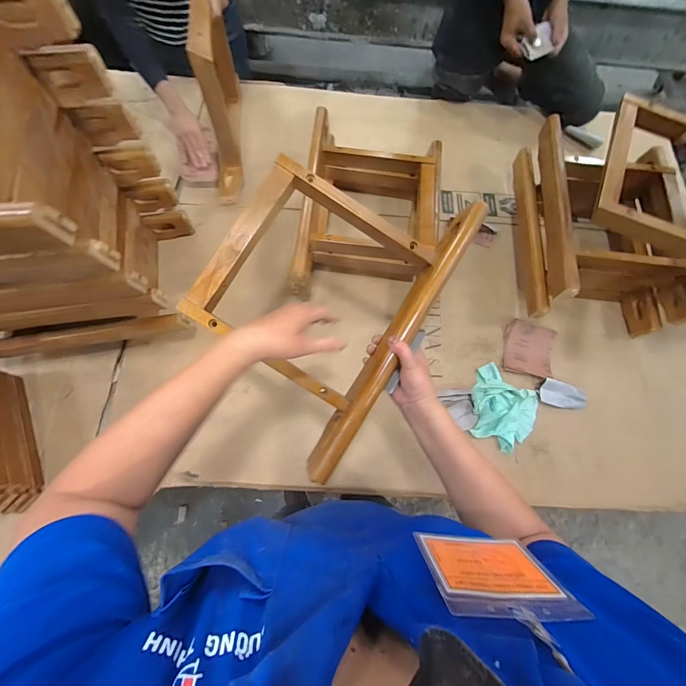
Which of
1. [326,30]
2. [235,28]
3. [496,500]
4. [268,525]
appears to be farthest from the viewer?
[326,30]

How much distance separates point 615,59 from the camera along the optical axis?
147.2 centimetres

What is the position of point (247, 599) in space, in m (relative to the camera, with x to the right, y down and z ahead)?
(-0.066, 0.178, 0.221)

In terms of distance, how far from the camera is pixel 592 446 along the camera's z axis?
30.03 inches

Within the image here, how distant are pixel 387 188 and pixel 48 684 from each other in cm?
100.8

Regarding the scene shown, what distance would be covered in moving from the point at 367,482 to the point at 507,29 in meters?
1.180

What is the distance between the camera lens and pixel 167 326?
75.2cm

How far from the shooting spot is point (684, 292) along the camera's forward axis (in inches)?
28.35

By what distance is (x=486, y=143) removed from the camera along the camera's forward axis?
1.027 metres

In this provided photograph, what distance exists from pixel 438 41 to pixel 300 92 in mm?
453

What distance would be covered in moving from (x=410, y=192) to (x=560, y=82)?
0.687m

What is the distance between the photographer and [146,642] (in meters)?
0.184

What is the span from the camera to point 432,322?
0.844 metres

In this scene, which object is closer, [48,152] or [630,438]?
[48,152]

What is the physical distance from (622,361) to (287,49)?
8.491ft

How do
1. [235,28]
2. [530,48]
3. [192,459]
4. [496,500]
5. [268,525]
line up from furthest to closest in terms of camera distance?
[235,28] → [530,48] → [192,459] → [496,500] → [268,525]

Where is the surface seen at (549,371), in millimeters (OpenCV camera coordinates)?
(513, 71, 792)

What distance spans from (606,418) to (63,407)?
4.293 ft

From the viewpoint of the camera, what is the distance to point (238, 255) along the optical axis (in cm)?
48.1

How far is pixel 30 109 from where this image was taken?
479mm

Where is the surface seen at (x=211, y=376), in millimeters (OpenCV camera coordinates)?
(-145, 36, 350)

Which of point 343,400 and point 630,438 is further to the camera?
point 630,438

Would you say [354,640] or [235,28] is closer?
[354,640]
